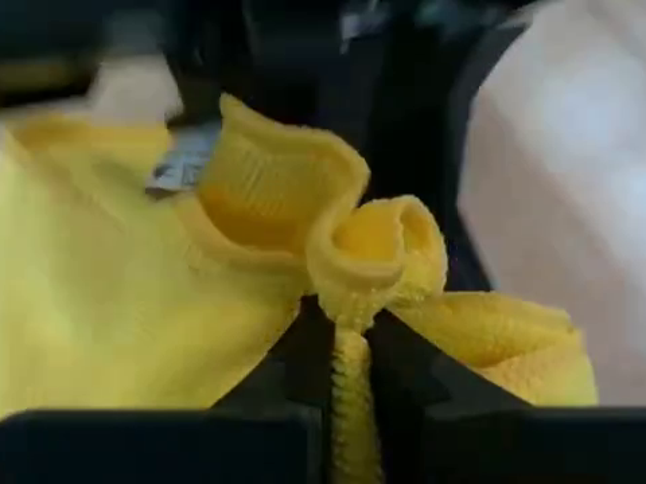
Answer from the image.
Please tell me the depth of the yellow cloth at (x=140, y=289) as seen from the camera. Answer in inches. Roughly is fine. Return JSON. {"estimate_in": 4}
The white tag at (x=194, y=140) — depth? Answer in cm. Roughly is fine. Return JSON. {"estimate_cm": 12}
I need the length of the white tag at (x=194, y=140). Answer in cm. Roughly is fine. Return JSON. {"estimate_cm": 2}
